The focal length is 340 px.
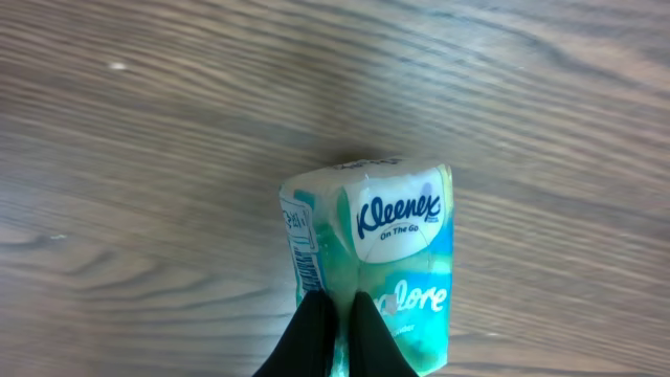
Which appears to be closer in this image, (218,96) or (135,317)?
(218,96)

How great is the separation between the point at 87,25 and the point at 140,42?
2.7 cm

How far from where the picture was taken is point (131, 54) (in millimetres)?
166

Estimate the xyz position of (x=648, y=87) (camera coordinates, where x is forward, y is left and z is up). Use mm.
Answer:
(158, -147, 48)

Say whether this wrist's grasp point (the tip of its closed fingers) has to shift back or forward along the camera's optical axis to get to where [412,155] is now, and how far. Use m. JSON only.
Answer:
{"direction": "forward", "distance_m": 0.077}

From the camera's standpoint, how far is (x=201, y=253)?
0.19 m

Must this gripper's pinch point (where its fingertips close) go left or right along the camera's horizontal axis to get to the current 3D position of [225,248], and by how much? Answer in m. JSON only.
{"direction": "left", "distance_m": 0.061}

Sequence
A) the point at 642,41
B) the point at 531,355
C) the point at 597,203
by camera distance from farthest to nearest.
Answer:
the point at 531,355 → the point at 597,203 → the point at 642,41

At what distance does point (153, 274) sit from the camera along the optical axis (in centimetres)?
19.7

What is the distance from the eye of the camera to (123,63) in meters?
0.17

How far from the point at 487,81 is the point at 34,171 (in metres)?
0.24

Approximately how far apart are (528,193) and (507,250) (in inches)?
1.30

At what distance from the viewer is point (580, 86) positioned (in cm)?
16.0

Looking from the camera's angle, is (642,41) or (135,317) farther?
(135,317)

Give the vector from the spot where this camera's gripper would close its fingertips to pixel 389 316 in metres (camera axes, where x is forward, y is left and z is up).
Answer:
(0.005, -0.017, -0.004)

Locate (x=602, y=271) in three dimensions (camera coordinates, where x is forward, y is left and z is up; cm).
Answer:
(18.3, -14.5, -4.5)

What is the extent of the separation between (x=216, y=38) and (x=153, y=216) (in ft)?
0.33

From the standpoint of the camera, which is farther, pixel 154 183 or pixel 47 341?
pixel 47 341

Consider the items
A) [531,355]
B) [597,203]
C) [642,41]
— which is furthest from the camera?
[531,355]

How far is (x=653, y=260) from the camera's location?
180 mm

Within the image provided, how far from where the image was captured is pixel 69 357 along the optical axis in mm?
216

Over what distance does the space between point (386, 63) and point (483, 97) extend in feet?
0.16

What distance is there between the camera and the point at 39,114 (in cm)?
17.6

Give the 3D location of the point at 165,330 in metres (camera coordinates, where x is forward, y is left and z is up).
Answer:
(0.207, 0.104, -0.086)

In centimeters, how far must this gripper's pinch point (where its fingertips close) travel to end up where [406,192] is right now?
4.0

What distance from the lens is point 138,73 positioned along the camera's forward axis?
16.8cm

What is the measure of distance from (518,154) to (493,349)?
0.380ft
